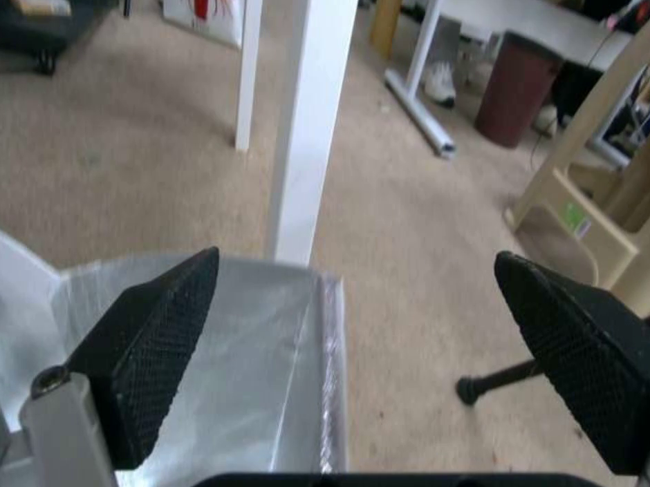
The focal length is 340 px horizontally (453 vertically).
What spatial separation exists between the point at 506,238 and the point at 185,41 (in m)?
1.054

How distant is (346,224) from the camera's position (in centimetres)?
68.0

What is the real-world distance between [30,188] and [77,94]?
28.9cm

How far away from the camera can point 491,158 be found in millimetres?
1172

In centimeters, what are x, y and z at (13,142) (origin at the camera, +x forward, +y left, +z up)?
(57.6, 53.4, 13.0)

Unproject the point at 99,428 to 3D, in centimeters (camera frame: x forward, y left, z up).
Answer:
(6.5, 4.4, -2.7)

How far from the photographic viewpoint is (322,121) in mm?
216

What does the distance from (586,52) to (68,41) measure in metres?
1.783

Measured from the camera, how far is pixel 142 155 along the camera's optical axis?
65.1 centimetres

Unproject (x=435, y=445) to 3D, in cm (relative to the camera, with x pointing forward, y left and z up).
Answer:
(42.3, -14.0, -19.3)

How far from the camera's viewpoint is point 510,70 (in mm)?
1243

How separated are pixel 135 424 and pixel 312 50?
0.165 metres

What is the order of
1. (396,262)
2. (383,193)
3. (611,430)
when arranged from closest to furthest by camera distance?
(611,430), (396,262), (383,193)

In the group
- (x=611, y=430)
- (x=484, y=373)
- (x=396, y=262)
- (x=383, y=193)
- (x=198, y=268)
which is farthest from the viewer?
(x=383, y=193)

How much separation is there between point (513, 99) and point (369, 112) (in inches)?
23.21

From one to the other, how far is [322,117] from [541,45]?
1.406 metres

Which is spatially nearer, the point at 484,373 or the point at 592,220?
the point at 484,373

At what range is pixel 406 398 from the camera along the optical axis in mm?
456

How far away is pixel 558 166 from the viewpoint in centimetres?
78.0

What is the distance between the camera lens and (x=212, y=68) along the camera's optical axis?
1.015 meters

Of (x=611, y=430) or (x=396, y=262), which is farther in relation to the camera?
(x=396, y=262)

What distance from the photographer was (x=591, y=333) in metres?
0.078

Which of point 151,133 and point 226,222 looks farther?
point 151,133
